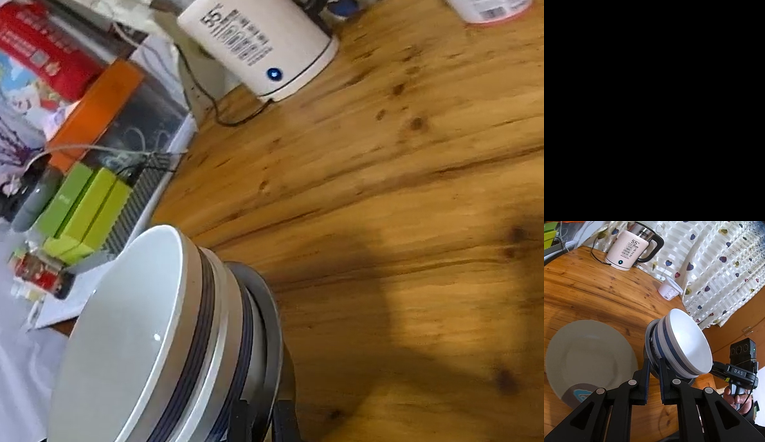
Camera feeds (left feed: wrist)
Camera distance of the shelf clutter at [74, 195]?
The depth is 66.8 centimetres.
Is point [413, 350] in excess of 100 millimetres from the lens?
yes
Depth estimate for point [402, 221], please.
Around 24.6 centimetres.
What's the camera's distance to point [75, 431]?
Somewhere near 13.7 centimetres.
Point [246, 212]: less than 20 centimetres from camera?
no
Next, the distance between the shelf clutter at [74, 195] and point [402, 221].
It's about 61.6 centimetres.
